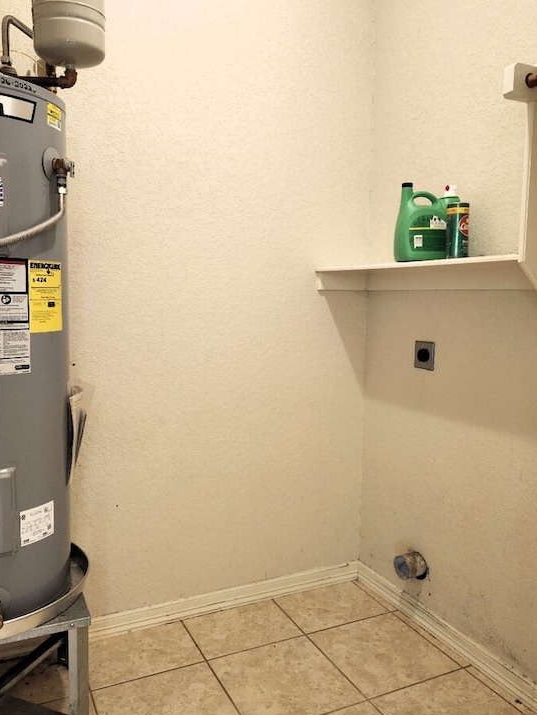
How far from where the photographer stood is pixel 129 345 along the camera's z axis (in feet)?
6.30

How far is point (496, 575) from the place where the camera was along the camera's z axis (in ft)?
5.79

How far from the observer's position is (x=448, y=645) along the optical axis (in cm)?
192

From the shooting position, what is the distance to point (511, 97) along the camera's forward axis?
1.35 m

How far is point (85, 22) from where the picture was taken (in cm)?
131

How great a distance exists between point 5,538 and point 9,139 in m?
0.85

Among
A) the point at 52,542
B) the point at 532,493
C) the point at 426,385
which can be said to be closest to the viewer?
the point at 52,542

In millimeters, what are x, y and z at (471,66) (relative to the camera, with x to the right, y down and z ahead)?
(614, -880, 1801)

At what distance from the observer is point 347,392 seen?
2.33 metres

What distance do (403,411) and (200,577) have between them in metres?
0.94

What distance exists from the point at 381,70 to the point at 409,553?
5.77ft

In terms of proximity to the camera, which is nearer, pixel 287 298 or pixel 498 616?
pixel 498 616

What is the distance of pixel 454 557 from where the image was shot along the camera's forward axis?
1919 millimetres

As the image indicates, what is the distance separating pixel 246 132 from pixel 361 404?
1109mm

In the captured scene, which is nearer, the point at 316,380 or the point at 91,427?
the point at 91,427

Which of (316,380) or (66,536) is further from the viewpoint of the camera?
(316,380)

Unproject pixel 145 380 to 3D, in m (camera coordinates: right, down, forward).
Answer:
(-0.41, 0.08, 1.96)

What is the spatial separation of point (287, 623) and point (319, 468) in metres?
0.57

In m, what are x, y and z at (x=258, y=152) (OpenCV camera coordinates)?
(-0.03, -0.71, 2.05)

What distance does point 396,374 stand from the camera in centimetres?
218

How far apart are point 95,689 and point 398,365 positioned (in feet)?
4.68

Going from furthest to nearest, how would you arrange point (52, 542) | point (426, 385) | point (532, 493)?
point (426, 385)
point (532, 493)
point (52, 542)

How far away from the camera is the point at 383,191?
221 cm
